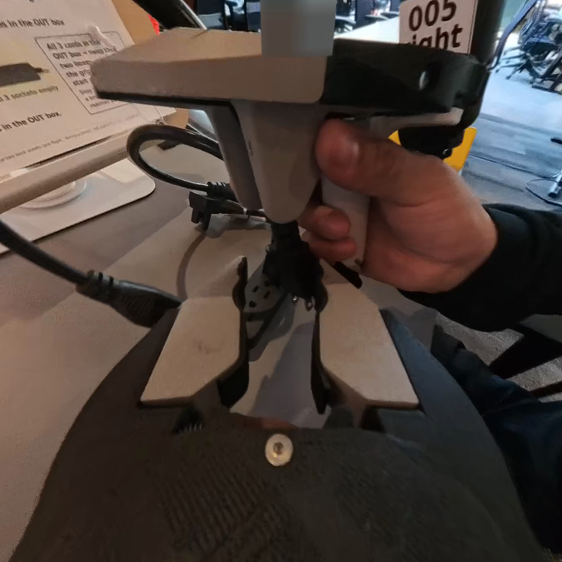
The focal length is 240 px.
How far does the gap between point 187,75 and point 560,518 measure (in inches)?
14.96

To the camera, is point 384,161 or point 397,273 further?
point 397,273

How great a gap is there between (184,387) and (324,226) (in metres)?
0.103

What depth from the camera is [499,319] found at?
0.166 metres

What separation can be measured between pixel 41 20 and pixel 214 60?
29.0 cm

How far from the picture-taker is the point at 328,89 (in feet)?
0.247

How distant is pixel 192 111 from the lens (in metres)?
0.492

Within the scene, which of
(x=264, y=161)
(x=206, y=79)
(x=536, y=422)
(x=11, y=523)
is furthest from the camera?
(x=536, y=422)

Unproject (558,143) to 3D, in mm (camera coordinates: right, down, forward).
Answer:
(3151, -1565, 2733)

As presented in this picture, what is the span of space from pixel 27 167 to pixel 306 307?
0.271 meters

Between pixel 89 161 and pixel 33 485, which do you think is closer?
pixel 33 485

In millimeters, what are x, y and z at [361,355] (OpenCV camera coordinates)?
(25, 23, 75)

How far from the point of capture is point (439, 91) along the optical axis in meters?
0.083

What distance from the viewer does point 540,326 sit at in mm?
332

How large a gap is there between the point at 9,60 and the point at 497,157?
3365 mm

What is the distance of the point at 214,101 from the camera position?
3.23 inches

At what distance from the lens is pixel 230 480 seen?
0.045m

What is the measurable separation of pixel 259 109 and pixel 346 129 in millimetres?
33

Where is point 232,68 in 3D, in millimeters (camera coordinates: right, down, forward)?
(-14, -59, 68)

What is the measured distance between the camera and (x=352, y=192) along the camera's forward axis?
0.128 metres

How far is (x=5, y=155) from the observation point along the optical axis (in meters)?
0.195

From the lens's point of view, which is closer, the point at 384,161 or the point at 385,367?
the point at 385,367

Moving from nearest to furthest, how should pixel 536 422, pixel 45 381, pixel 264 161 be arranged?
pixel 264 161 → pixel 45 381 → pixel 536 422
